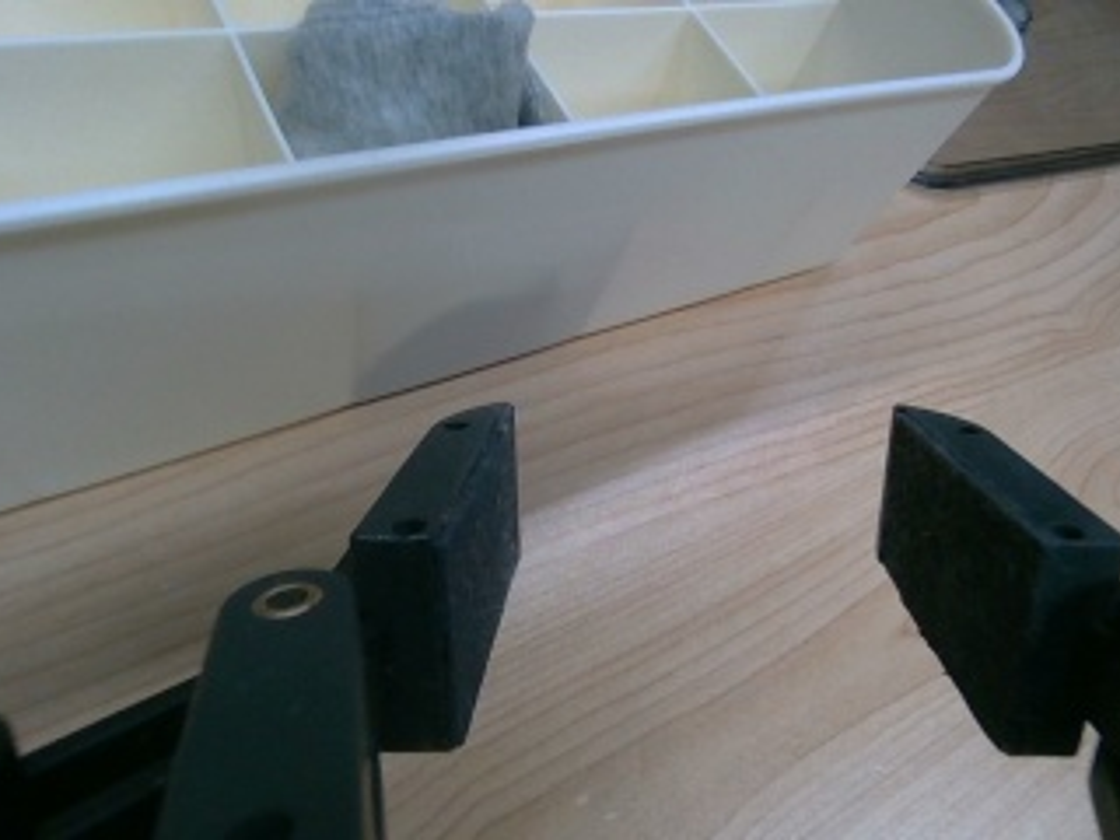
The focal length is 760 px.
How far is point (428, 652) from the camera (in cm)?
7.2
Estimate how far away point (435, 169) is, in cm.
11.2
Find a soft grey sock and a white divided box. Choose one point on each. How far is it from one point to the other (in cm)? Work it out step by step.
Soft grey sock: at (411, 75), depth ≈ 14.6 cm
White divided box: at (169, 288), depth ≈ 10.8 cm
Offset across the image ≈ 5.4 cm
Depth offset = 14.6 - 10.8 = 3.8 cm
Total distance = sqrt(offset across the image^2 + depth offset^2) = sqrt(5.4^2 + 3.8^2) = 6.6 cm
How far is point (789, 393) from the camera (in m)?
0.211
